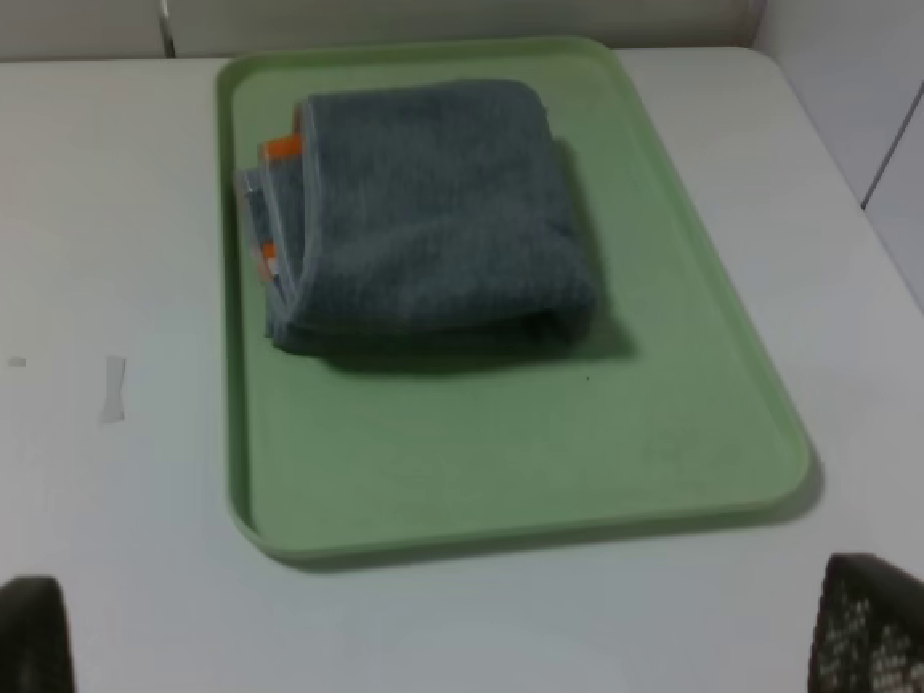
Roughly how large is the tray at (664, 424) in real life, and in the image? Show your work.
Real size: about 26.1 cm
Edges: (225, 312), (720, 263)
Size in the image = sqrt((720 - 225)^2 + (312 - 263)^2) = 497 px
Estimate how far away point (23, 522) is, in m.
0.420
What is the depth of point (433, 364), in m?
0.480
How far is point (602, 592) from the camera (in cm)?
40.9
